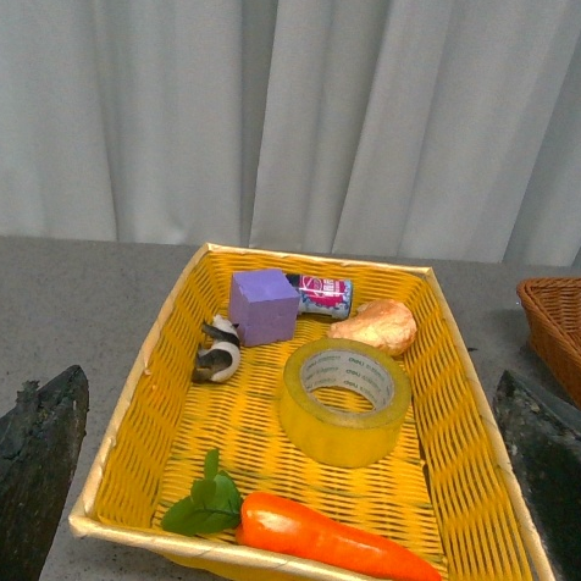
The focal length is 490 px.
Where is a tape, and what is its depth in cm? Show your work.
Pixel: (338, 437)
Endpoints: (283, 383), (402, 423)
Size in the image = sqrt((402 - 283)**2 + (423 - 383)**2) = 126 px
Actual size ~ 10.2 cm
Depth = focal length * actual size / size in the image = 490 * 10.2 / 126 = 39.7 cm
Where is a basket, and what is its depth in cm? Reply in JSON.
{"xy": [444, 496], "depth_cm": 37.8}
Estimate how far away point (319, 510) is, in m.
0.38
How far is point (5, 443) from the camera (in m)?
0.07
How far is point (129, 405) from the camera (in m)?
0.37
